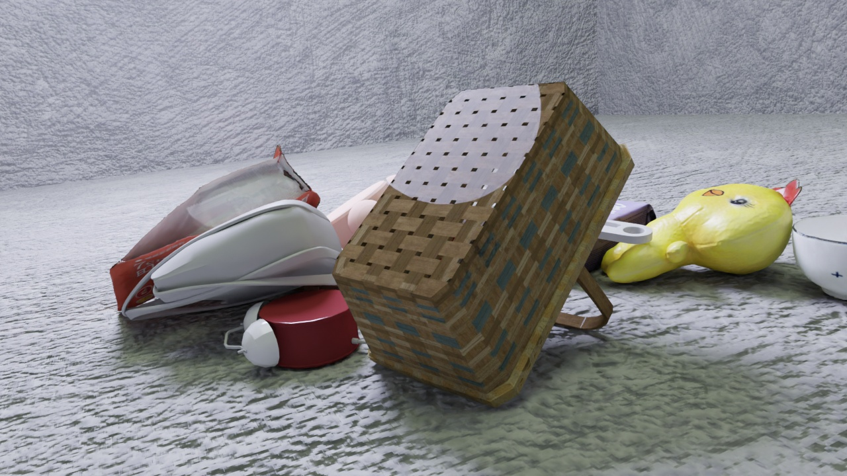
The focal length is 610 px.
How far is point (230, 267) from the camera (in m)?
0.578
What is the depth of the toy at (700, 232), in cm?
63.5
